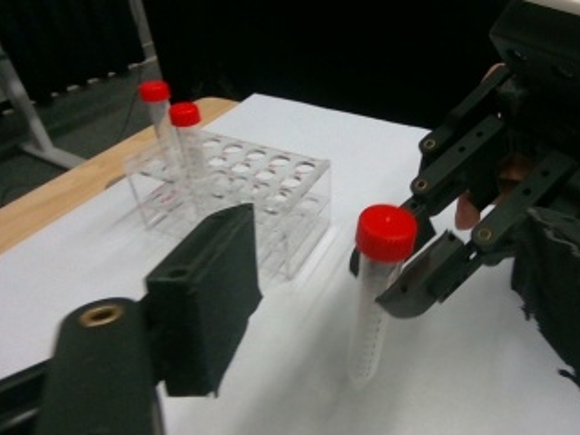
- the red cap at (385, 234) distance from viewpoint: 14 cm.
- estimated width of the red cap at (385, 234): 2 cm.
